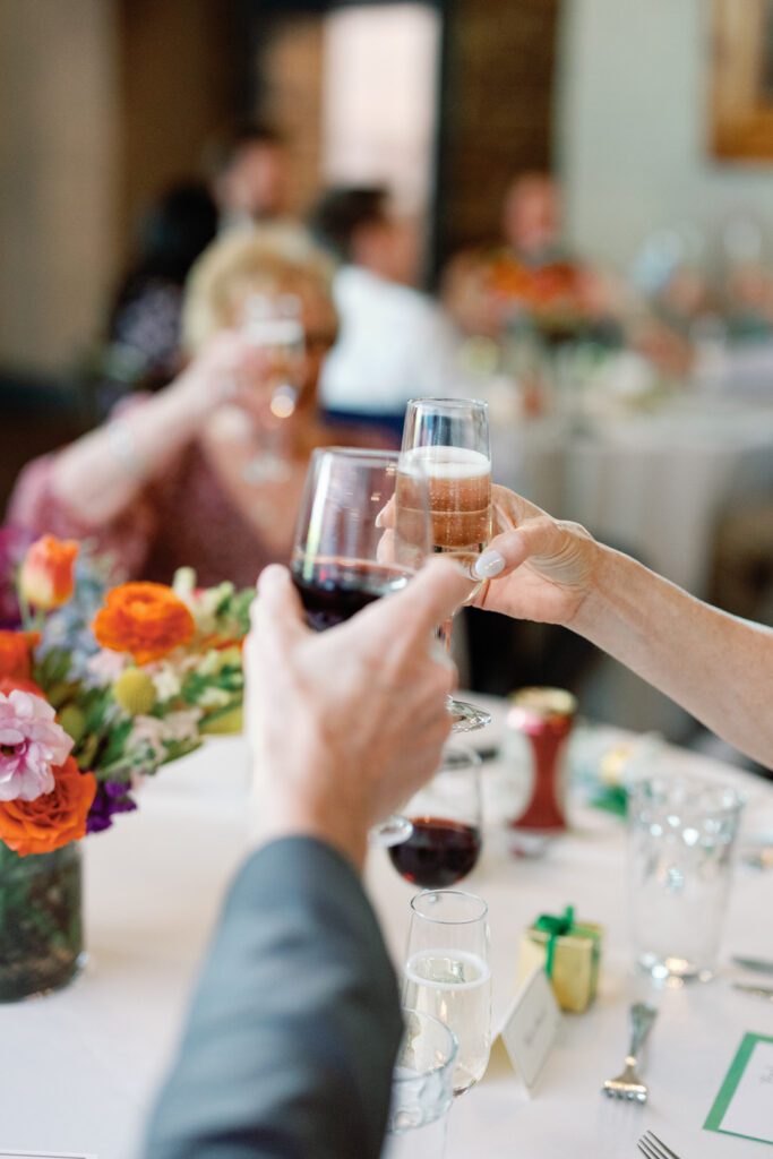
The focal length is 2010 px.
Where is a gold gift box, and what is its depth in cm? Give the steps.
Pixel: (566, 962)
Edge pixels: (529, 928), (594, 990)
Size in the image = sqrt((594 - 529)^2 + (990 - 928)^2) = 90 px
Real size: about 5.5 cm
Depth = focal length * real size / size in the image = 2010 * 5.5 / 90 = 122.8 cm
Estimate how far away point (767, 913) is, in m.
1.384
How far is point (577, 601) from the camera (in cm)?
120.8
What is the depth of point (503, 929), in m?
1.332
